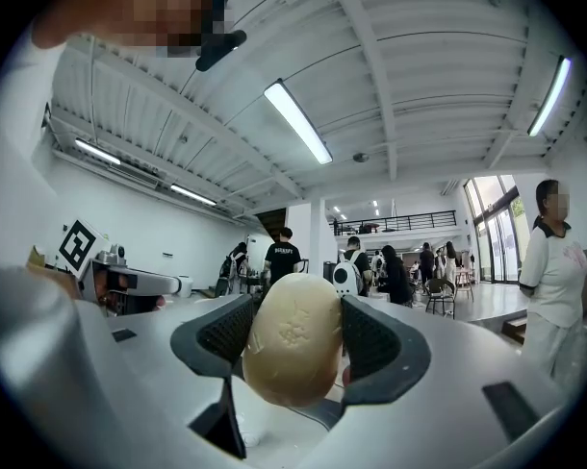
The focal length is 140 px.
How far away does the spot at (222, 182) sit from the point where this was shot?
roughly 305.8 cm
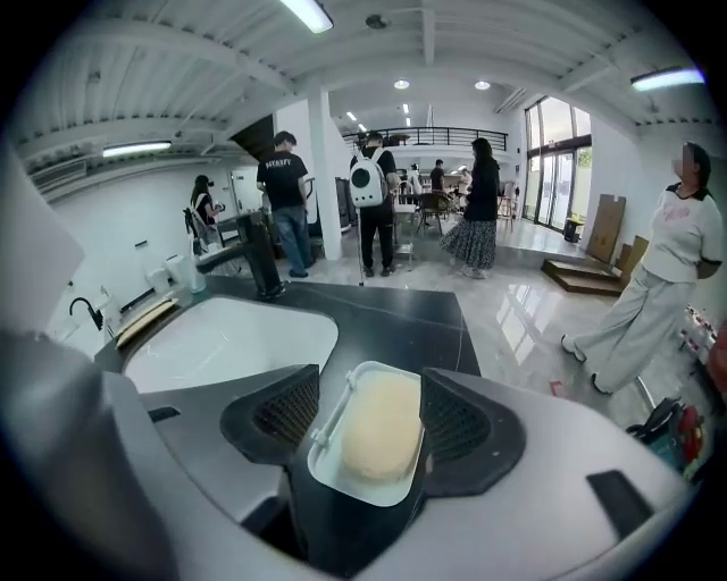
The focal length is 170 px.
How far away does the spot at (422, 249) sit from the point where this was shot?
roughly 239.5 cm
